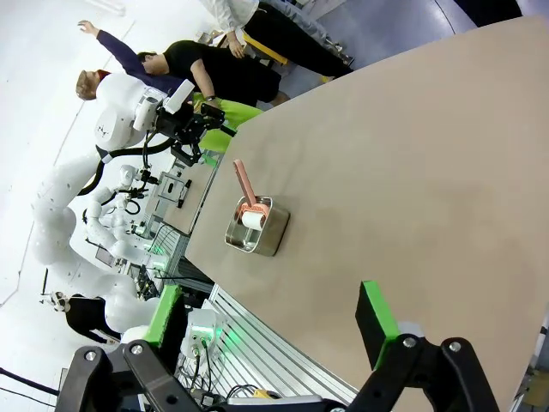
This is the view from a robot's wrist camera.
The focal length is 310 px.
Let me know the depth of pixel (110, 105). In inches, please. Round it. 24 inches.
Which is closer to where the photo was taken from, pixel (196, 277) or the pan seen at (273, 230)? The pan seen at (273, 230).
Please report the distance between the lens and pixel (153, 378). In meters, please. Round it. 0.08 meters.
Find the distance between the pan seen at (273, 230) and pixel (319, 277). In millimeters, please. 162 millimeters.
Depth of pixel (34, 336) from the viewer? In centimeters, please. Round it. 314 centimeters.
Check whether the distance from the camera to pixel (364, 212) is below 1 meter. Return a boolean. True
